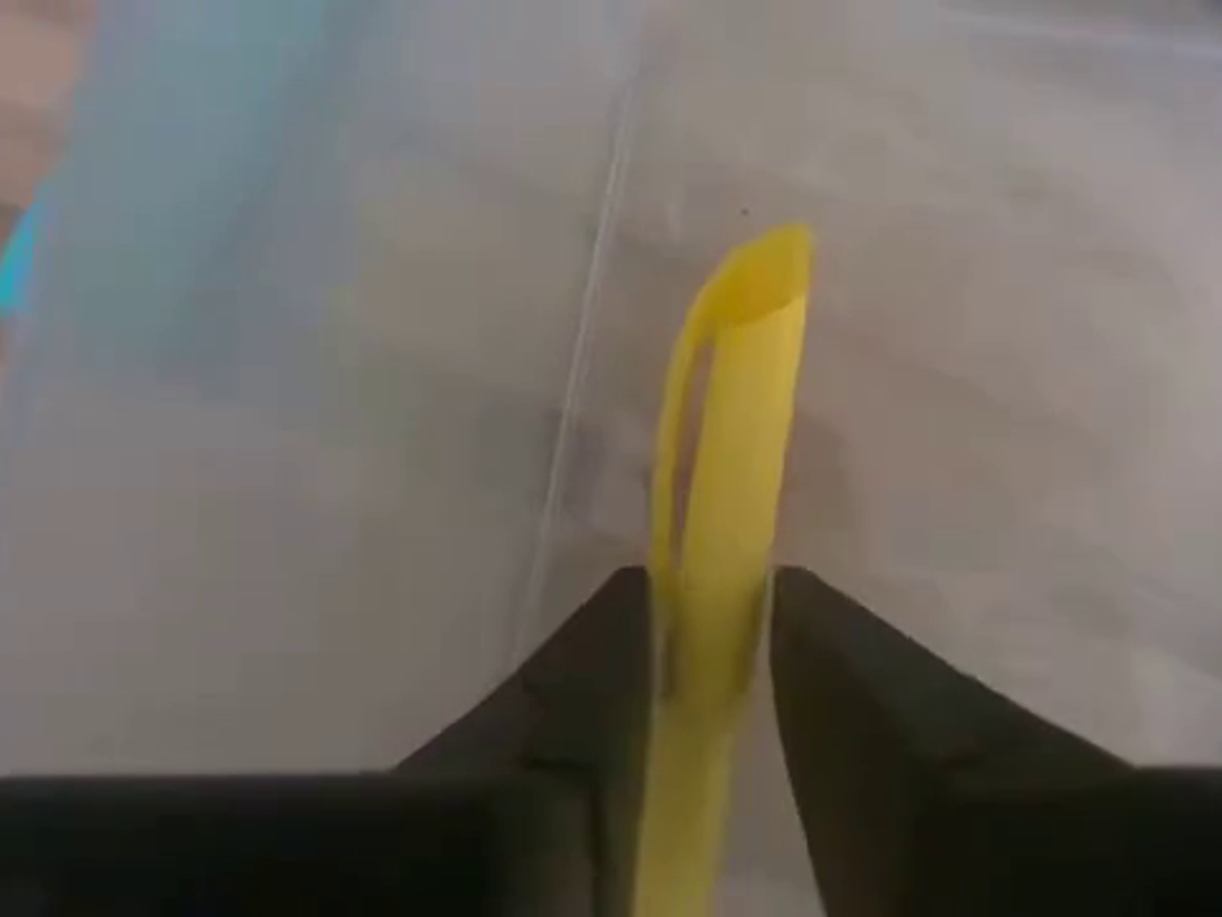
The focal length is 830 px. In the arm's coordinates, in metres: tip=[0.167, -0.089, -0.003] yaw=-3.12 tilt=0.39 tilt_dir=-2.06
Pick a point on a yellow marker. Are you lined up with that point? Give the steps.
Yellow marker: at (716, 485)
Going straight down, the gripper lands at: (702, 594)
Offset right in the image ~ 0.002 m
Offset up in the image ~ 0.016 m
Image right, in the arm's axes = (cos(yaw), sin(yaw)) = (cos(-3.12), sin(-3.12)) = (-1.000, -0.022)
Image up, in the arm's axes = (-sin(yaw), cos(yaw)) = (0.022, -1.000)
Move = offset right * image right + offset up * image up = 0.002 * (-1.000, -0.022) + 0.016 * (0.022, -1.000) = (-0.002, -0.016) m
Target = tip + move = (0.167, -0.089) + (-0.002, -0.016) = (0.165, -0.105) m
Distance to move = sqrt((-0.002)**2 + (-0.016)**2) = 0.016 m
Lined up (within 0.02 m)? 0.016 < 0.02, so yes
